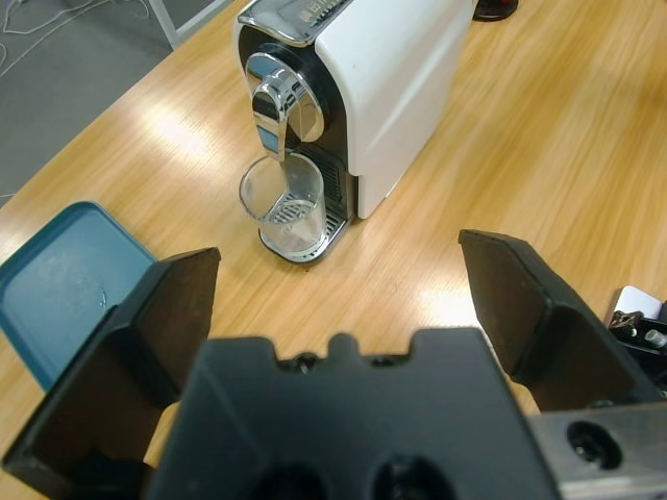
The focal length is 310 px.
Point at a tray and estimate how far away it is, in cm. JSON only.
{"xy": [62, 276], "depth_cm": 35.9}
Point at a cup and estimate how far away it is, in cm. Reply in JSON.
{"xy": [282, 198], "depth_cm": 35.0}
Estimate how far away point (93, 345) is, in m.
0.068
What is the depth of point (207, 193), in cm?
39.2
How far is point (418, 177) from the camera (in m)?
0.388
